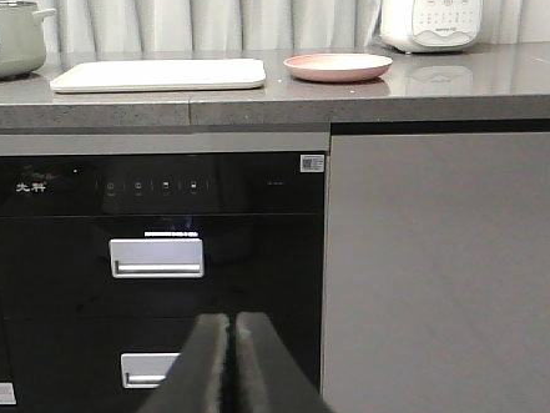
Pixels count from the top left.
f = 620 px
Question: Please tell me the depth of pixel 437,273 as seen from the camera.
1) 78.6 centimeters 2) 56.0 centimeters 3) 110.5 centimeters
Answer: 3

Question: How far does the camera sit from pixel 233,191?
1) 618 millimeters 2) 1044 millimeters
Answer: 2

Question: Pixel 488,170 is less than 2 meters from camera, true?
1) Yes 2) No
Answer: 1

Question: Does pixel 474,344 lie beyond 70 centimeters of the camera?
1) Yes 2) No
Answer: 1

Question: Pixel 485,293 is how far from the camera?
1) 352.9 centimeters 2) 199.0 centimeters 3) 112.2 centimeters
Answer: 3

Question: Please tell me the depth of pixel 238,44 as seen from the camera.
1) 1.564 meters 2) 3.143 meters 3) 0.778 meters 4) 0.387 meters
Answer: 1

